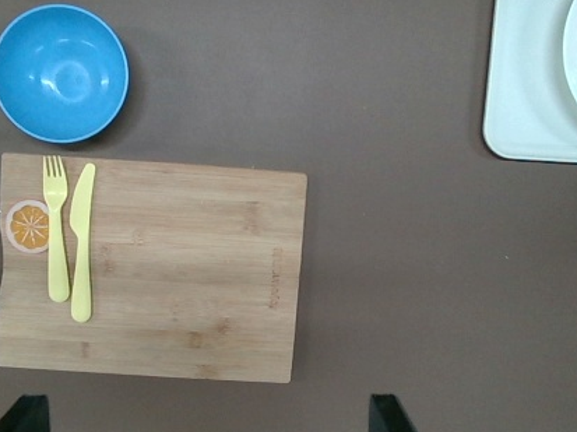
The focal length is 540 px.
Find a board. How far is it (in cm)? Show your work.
Pixel: (169, 273)
Edge pixels: (136, 375), (149, 162)
Size in the image = √((149 − 136)² + (375 − 162)²) = 213 px
True size ≈ 23.7 cm
Distance from the camera = focal length × true size / size in the image = 540 × 23.7 / 213 = 60.1 cm
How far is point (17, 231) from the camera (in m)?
0.577
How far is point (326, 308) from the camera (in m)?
0.613
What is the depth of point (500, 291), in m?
0.617
